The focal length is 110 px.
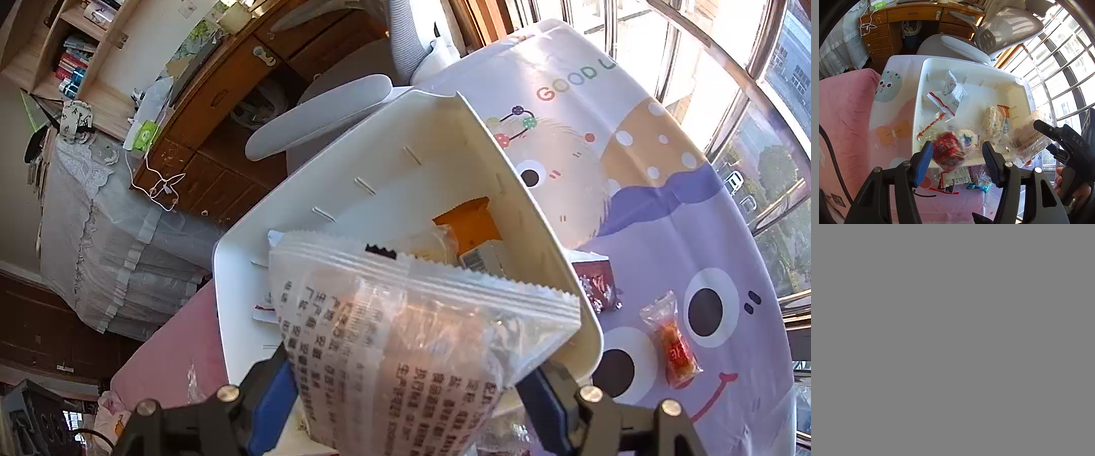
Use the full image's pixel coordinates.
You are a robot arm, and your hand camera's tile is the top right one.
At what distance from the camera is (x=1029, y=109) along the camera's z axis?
270 mm

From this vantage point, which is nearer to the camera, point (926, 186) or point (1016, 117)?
point (926, 186)

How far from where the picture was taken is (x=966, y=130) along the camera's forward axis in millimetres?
256

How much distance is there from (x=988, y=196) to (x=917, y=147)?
10.29 inches

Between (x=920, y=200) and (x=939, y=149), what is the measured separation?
0.746 feet

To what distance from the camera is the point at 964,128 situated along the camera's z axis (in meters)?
0.29

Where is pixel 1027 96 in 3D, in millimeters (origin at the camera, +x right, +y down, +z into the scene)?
(226, -66, 281)

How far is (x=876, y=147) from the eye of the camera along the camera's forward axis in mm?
218

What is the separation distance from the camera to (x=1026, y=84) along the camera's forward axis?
0.44m

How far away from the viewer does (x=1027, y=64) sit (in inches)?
21.46

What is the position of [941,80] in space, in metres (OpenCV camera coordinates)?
(-0.045, -0.112, 0.310)

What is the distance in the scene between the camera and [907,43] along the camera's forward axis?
103.4 cm

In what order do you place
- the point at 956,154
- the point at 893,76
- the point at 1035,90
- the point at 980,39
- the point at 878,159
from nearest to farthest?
the point at 956,154
the point at 878,159
the point at 893,76
the point at 1035,90
the point at 980,39

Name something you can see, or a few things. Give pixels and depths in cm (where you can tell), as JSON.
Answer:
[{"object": "snack packets", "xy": [953, 93], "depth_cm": 24.4}, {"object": "white bin", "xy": [921, 96]}]

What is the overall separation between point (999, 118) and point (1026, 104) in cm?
10.9

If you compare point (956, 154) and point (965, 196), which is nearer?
point (956, 154)

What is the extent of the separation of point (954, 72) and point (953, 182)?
28.9cm

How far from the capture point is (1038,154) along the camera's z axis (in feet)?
1.12
